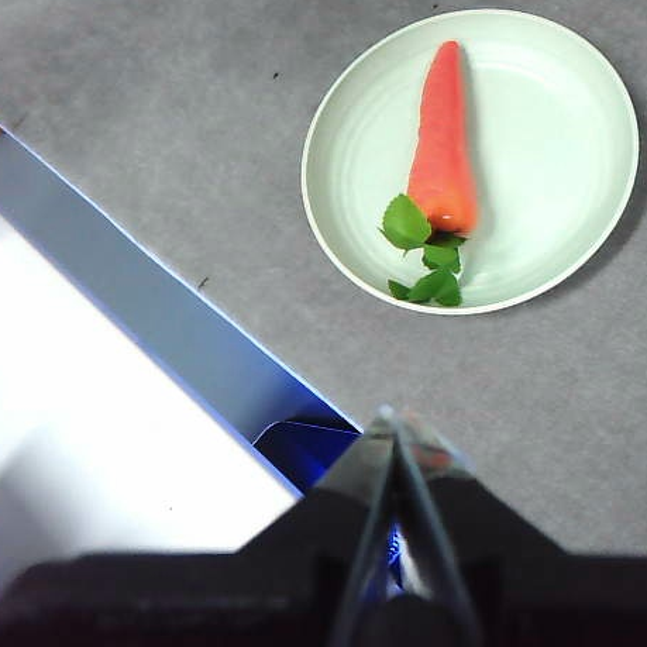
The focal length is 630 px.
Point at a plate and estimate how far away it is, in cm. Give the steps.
Position in the image: (541, 127)
Endpoints: (328, 256), (612, 66)
Span in the image = √((612 − 328)² + (256 − 66)²) = 342 px
Real span ≈ 19.8 cm
Depth = focal length × real span / span in the image = 630 × 19.8 / 342 = 36.5 cm
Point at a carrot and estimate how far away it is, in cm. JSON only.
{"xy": [441, 131], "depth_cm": 37.3}
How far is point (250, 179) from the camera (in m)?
0.435
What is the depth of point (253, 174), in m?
0.436
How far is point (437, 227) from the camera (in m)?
0.352
